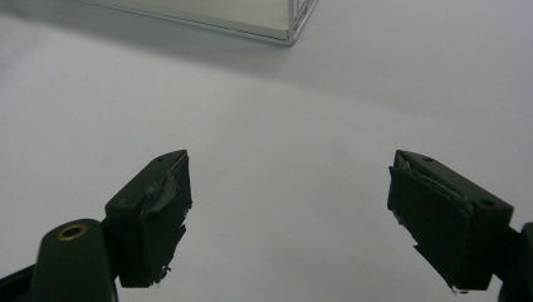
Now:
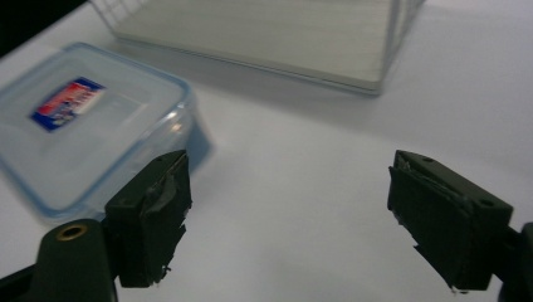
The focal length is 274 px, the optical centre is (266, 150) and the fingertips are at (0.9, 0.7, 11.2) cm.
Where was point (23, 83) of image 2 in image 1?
out of view
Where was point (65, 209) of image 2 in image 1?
out of view
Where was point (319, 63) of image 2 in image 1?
[233, 13]
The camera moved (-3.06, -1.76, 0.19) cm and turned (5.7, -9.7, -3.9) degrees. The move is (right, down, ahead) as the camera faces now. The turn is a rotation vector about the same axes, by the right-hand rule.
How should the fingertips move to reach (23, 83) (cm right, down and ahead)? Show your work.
In image 1: out of view, so can't triangulate
Estimated depth: about 23.7 cm
Right of the camera: about -21.2 cm
Down from the camera: about -5.9 cm
Offset = (right, down, depth) - fingertips = (-21.2, -5.9, 23.7) - (0.9, 0.7, 11.2) = (-22.1, -6.6, 12.5) cm
Between the fingers? no
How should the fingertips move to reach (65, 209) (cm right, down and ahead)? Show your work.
In image 1: out of view, so can't triangulate
Estimated depth: about 15.3 cm
Right of the camera = (x - centre x) * depth / focal length = (65 - 266) * 15.3 / 274 = -11.2 cm
Down from the camera = (y - centre y) * depth / focal length = (209 - 150) * 15.3 / 274 = 3.3 cm
Offset = (right, down, depth) - fingertips = (-11.2, 3.3, 15.3) - (0.9, 0.7, 11.2) = (-12.1, 2.6, 4.1) cm
Between the fingers? no
